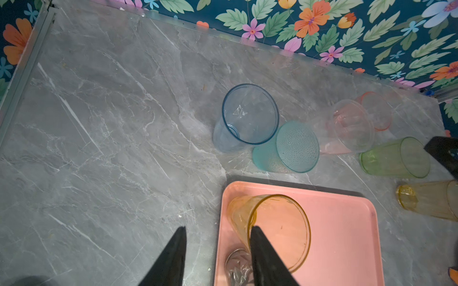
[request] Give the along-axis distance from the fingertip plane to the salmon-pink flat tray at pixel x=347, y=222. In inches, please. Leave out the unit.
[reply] 7.5
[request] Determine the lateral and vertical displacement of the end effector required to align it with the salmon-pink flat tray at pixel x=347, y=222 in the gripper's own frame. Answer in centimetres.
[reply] right 30.0, down 23.1
